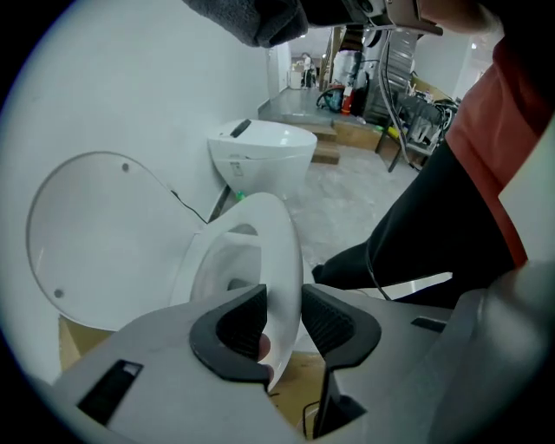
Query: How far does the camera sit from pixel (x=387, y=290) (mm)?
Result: 626 mm.
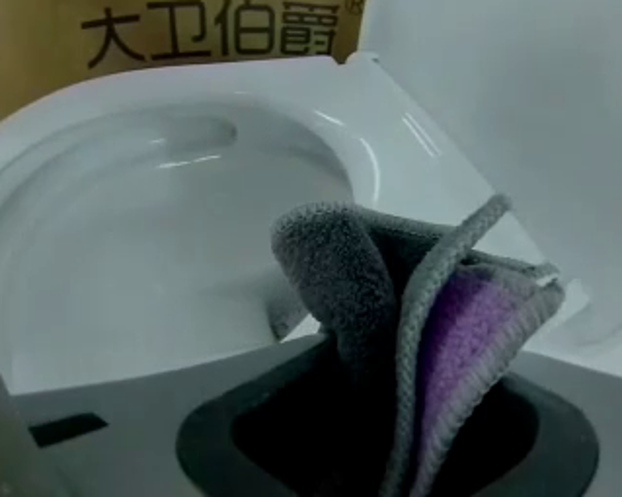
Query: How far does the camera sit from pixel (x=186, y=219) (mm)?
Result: 344 mm.
